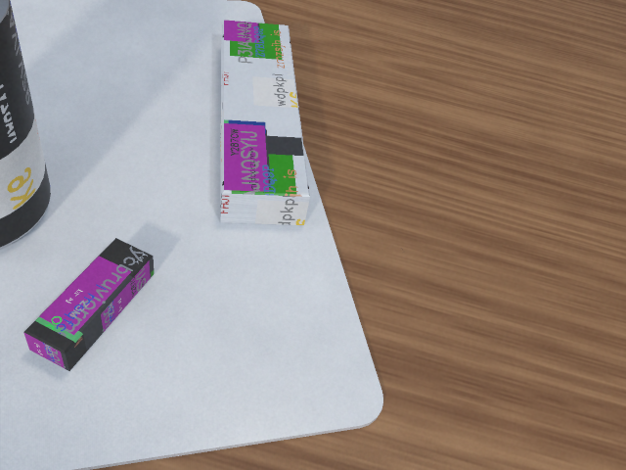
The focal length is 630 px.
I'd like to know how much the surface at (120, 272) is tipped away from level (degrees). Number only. 0
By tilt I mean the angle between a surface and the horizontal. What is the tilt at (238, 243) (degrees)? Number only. 0
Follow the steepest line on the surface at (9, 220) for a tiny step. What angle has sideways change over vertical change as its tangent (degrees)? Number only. 0
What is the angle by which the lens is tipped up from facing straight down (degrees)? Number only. 43
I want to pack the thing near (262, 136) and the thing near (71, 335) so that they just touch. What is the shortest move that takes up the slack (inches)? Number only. 1.8
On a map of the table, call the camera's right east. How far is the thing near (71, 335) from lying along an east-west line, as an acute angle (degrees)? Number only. 65
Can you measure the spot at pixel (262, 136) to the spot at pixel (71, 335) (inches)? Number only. 5.7
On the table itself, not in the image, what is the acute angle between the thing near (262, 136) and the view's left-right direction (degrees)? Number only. 85
